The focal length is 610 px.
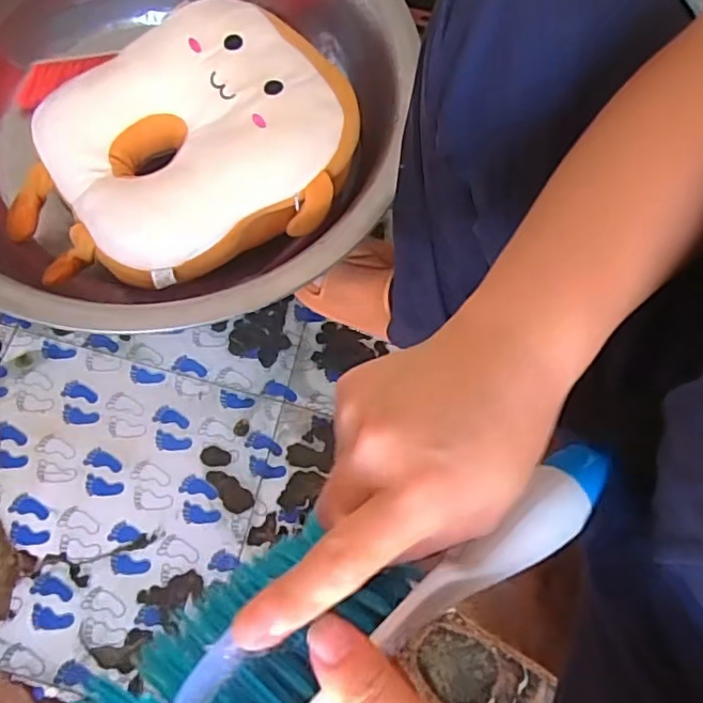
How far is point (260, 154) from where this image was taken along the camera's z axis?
1.818ft

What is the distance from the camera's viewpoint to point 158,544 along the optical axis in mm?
583

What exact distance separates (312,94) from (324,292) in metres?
0.205

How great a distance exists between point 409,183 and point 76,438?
1.365 ft

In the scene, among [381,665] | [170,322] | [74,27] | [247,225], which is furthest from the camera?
[74,27]

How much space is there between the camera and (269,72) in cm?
58.7

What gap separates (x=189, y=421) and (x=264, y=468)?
93 mm

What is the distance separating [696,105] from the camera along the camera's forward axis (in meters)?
0.252

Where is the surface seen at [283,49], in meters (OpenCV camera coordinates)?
(-0.071, -0.312, 0.605)

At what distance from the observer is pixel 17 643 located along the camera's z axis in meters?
0.532

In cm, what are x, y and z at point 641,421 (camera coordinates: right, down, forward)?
(13.7, 3.3, 30.8)

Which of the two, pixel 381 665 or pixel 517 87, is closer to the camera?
pixel 381 665

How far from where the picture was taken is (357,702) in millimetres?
198

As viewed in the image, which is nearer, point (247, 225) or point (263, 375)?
point (247, 225)

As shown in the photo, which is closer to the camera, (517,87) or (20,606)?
(517,87)

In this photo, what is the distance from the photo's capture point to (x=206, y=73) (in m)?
0.595

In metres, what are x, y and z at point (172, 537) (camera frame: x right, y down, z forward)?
(-0.176, 0.181, 0.588)

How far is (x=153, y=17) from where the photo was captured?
2.514ft

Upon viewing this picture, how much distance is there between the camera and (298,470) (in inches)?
24.83

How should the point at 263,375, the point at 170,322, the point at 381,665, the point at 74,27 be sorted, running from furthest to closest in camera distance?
the point at 74,27 > the point at 263,375 > the point at 170,322 > the point at 381,665

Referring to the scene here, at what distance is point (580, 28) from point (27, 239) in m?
0.549

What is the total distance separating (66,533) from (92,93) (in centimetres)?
44.9

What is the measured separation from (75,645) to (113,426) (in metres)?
0.201
